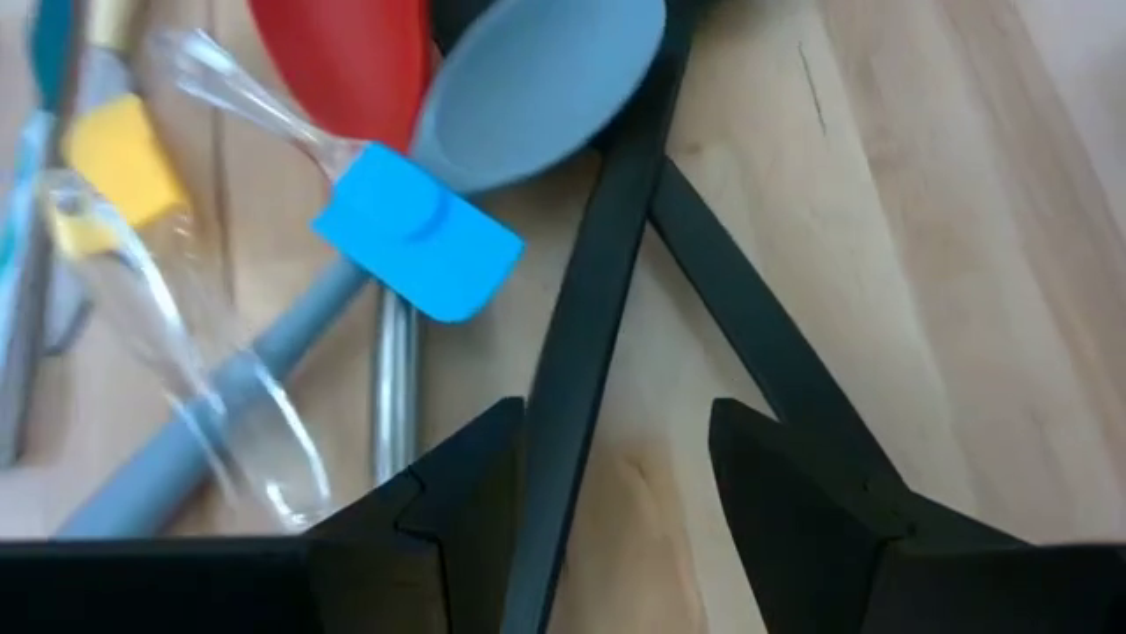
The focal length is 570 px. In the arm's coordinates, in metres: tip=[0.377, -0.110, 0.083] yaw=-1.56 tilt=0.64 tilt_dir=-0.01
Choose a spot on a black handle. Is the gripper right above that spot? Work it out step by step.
Black handle: pixel (581, 381)
Spot straight below the gripper: (599, 450)
Offset right in the image ≈ -0.006 m
Offset up in the image ≈ 0.017 m
Image right, in the arm's axes = (cos(yaw), sin(yaw)) = (cos(-1.56), sin(-1.56)) = (0.011, -1.000)
Image up, in the arm's axes = (-sin(yaw), cos(yaw)) = (1.000, 0.011)
Move = offset right × image right + offset up × image up = -0.006 × (0.011, -1.000) + 0.017 × (1.000, 0.011) = (0.017, 0.006) m
Goal = tip + move = (0.377, -0.110) + (0.017, 0.006) = (0.394, -0.104) m
Length of the move = √(0.017² + 0.006²) = 0.018 m
Lined up (within 0.02 m)? 0.018 < 0.02, so yes
